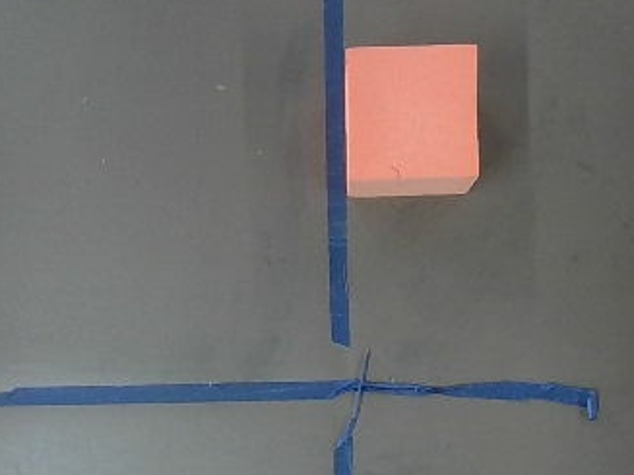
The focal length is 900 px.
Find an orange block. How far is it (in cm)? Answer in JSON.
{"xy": [413, 117], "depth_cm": 41.4}
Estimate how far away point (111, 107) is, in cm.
47.2
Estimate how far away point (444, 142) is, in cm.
41.4
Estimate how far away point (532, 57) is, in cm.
47.0
